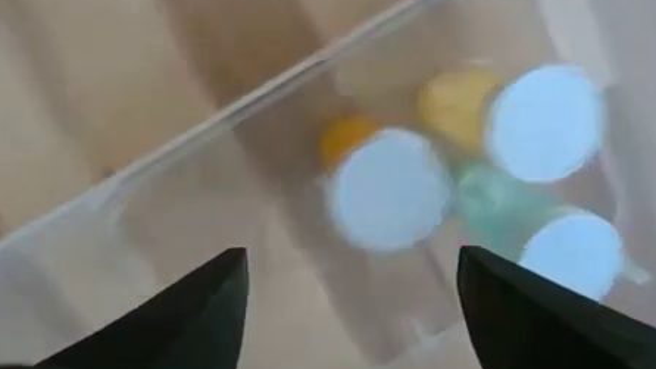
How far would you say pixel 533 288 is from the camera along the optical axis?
0.269 feet

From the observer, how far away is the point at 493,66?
0.171 m

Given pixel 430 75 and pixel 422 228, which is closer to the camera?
pixel 422 228

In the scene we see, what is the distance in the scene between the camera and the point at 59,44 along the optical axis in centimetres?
15.2

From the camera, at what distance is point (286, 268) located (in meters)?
0.185

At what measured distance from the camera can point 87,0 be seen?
0.149 m

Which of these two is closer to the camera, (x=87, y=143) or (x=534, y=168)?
(x=534, y=168)

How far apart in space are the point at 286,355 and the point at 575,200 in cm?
13.2

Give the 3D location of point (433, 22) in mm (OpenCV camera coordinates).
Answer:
(36, -56, 164)

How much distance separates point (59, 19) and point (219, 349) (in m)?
0.126

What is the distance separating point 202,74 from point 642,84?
0.161 m

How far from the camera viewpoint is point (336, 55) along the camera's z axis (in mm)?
163

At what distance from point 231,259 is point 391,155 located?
4.2 cm

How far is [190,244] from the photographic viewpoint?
0.581 ft

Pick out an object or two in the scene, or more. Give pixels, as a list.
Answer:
- clear bin [25, 272]

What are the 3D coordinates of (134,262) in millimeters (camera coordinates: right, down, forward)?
(-73, 29, 176)

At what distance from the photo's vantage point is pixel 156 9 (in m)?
0.152

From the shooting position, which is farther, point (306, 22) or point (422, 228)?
point (306, 22)
